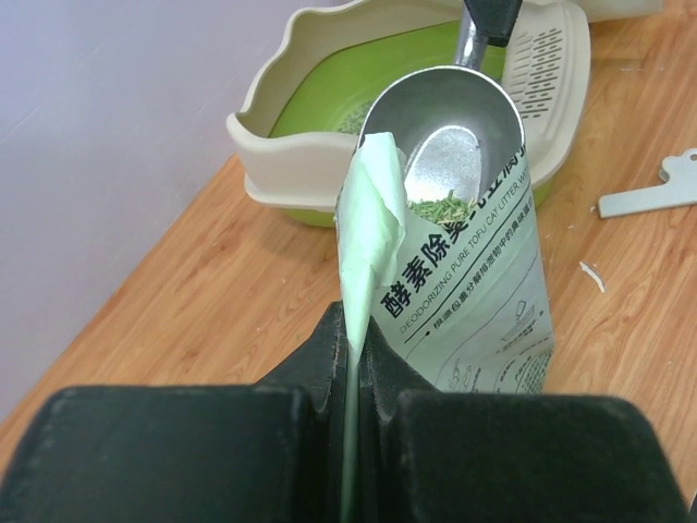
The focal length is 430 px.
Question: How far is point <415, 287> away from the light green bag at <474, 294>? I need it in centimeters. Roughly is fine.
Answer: 4 cm

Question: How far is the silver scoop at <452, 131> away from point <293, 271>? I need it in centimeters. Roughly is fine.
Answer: 34 cm

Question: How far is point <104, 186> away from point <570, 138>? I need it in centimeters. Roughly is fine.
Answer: 60 cm

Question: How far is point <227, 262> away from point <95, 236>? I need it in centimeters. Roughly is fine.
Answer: 21 cm

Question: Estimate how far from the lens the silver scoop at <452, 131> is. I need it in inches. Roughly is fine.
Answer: 8 in

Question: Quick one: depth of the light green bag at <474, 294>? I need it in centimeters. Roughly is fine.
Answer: 18 cm

